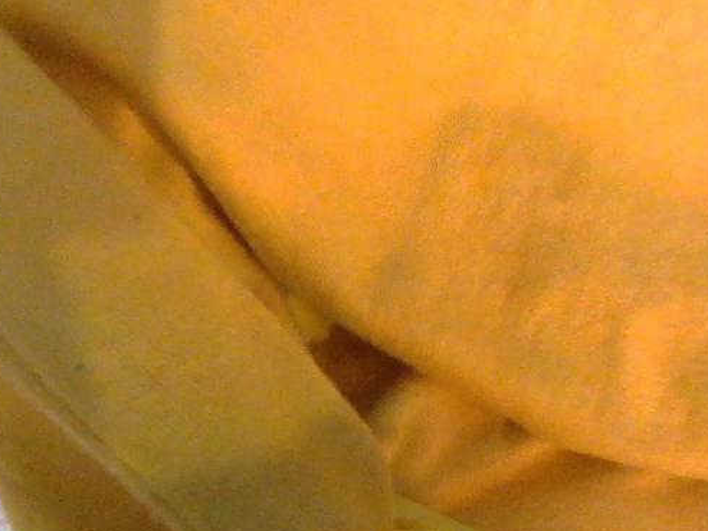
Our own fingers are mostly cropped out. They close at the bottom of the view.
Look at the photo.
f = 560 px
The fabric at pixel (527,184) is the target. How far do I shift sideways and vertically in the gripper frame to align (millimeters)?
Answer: 32 millimeters right, then 48 millimeters up.
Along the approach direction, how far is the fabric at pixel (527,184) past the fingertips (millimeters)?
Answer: ~38 millimeters.
